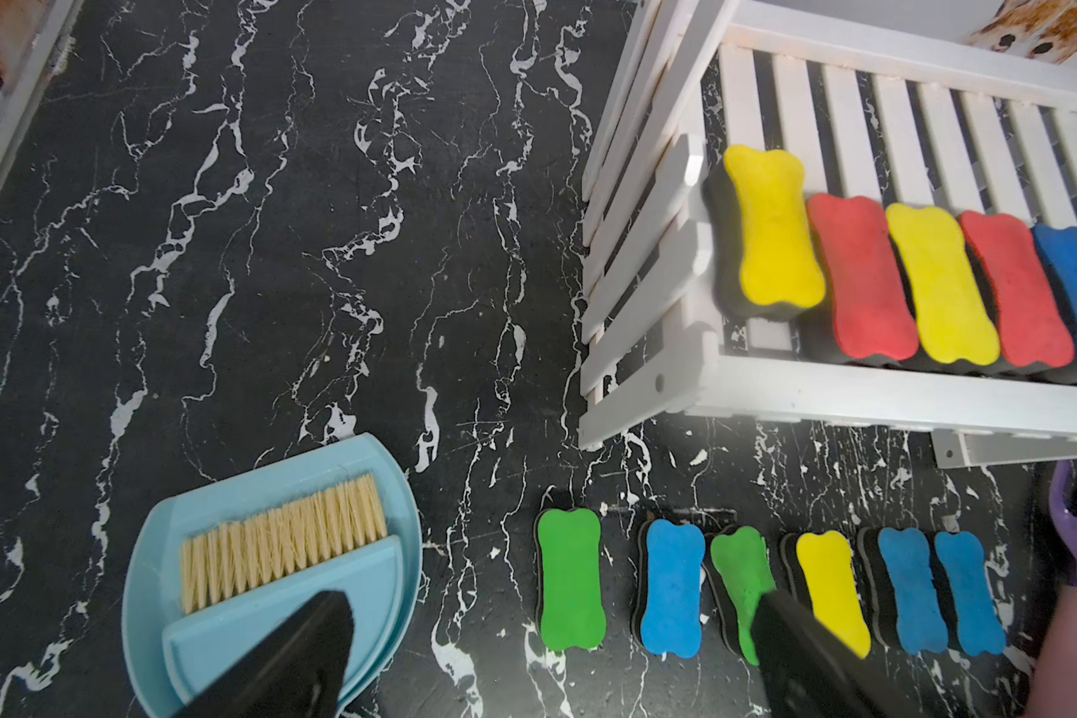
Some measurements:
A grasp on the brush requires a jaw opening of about 3.7 cm.
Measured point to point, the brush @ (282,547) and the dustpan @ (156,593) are 6.2 cm apart.
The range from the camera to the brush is 24.1 cm.
